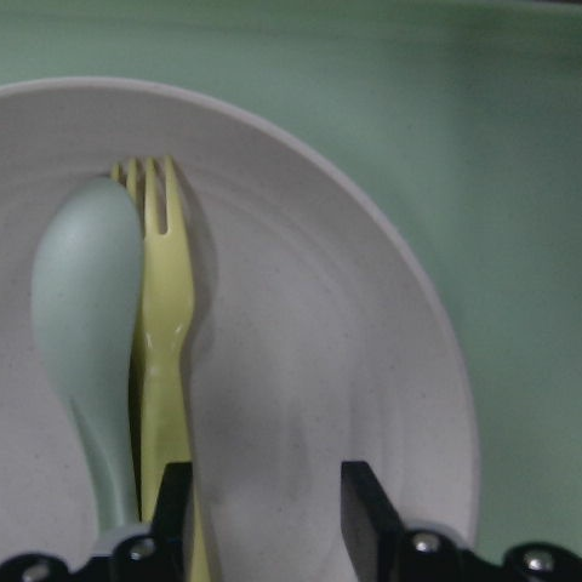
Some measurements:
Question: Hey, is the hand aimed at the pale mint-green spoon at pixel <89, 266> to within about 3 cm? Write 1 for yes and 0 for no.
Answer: 0

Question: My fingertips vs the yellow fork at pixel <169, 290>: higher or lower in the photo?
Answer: Lower.

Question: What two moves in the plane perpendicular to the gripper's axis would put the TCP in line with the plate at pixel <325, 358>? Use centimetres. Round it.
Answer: Right by 2 cm / up by 4 cm.

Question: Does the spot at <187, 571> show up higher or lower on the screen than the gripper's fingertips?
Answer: Lower.

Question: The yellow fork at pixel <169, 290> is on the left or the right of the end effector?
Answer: Left.

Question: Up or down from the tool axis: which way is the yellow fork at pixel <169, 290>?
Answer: Up.

